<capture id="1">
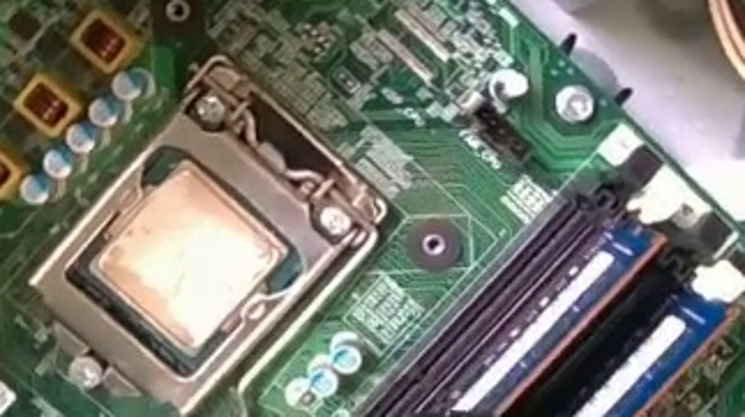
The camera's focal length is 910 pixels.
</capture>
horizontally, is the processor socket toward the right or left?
left
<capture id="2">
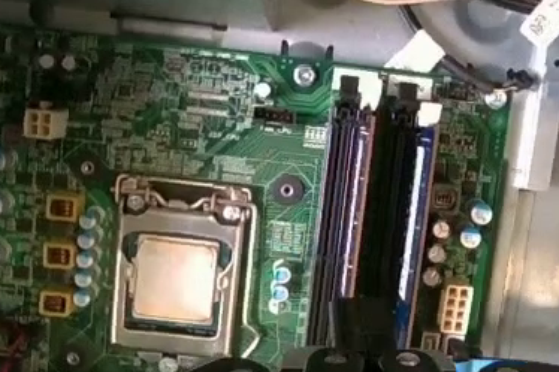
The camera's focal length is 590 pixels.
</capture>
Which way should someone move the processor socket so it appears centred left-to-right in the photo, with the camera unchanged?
right
